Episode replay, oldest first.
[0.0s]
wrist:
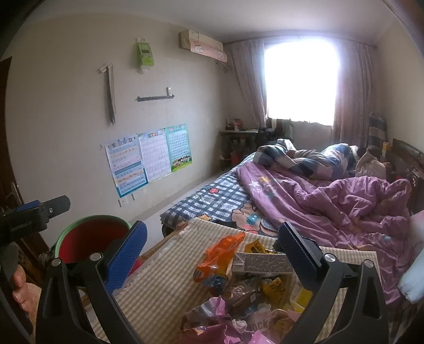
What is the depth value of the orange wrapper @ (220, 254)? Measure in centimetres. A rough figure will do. 26 cm.
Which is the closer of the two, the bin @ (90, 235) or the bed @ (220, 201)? I'd say the bin.
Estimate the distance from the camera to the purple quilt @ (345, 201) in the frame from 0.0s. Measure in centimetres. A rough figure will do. Approximately 78 cm.
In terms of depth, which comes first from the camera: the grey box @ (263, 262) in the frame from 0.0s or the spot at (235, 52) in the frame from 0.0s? Should be the grey box @ (263, 262) in the frame from 0.0s.
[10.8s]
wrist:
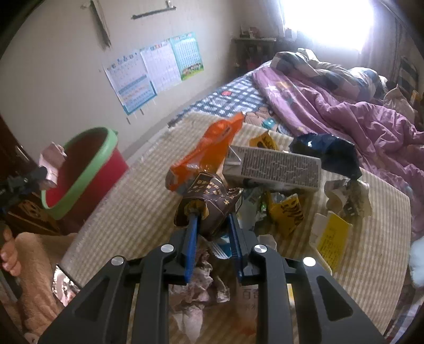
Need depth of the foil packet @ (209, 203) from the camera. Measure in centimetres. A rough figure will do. That's 12 cm.
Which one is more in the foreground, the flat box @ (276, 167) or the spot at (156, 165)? The flat box @ (276, 167) is nearer the lens.
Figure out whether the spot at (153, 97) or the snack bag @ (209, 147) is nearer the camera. It looks like the snack bag @ (209, 147) is nearer.
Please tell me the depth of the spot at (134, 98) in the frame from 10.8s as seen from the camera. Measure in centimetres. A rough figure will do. It's about 135 cm away.
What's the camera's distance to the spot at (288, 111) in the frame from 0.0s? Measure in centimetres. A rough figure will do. The spot at (288, 111) in the frame from 0.0s sits about 238 cm away.
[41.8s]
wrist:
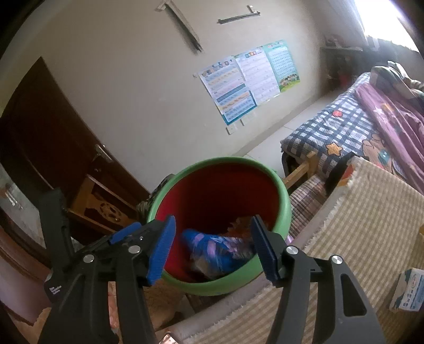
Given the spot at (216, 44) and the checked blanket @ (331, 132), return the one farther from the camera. The spot at (216, 44) is deeper.
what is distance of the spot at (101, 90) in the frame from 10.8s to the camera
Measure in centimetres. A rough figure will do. Around 104 cm.
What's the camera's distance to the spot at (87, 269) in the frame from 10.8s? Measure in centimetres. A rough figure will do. Around 17 cm.
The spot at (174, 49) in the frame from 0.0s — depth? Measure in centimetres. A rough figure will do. I'd estimate 165 cm.
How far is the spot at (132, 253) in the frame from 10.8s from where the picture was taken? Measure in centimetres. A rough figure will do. That's 19 cm.
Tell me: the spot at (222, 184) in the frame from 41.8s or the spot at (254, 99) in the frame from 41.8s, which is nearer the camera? The spot at (222, 184) in the frame from 41.8s, by the look of it.
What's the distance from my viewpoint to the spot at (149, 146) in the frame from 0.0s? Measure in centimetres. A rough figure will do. Roughly 172 cm from the viewpoint.
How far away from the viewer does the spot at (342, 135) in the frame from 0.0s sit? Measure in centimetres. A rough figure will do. About 188 cm from the camera.
